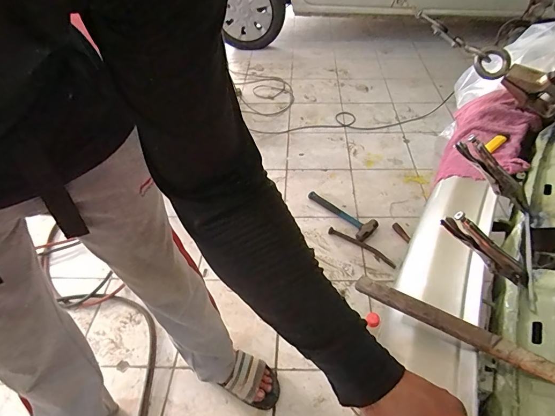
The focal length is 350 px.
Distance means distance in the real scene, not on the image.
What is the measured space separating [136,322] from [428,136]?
1.578 meters

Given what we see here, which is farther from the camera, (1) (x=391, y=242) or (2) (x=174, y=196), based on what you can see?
(1) (x=391, y=242)

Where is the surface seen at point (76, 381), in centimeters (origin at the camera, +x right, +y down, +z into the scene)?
(-40.9, 35.5, 75.2)

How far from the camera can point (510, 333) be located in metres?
0.423

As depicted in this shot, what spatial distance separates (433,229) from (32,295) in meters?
0.762

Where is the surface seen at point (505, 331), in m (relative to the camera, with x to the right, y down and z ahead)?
(0.286, 0.154, 0.429)

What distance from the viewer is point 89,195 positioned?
0.534m

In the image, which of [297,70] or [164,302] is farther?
[297,70]

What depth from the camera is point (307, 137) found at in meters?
1.895

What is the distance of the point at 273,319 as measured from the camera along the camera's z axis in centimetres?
35.3

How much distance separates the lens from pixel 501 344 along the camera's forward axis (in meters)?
0.383

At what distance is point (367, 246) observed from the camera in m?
1.367

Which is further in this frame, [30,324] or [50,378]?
[50,378]

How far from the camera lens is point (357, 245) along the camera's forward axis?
137.5 cm

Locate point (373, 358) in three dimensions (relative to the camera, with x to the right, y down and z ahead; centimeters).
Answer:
(9.0, 14.0, 32.6)

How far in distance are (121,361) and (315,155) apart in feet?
3.952

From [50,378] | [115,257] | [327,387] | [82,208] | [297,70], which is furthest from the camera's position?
[297,70]

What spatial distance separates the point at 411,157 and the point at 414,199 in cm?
25.9

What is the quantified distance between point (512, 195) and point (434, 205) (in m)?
0.223

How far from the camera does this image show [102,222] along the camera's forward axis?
56.9 centimetres

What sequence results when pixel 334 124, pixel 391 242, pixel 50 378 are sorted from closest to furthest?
pixel 50 378, pixel 391 242, pixel 334 124

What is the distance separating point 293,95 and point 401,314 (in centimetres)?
192.9

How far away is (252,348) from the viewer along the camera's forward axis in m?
1.096
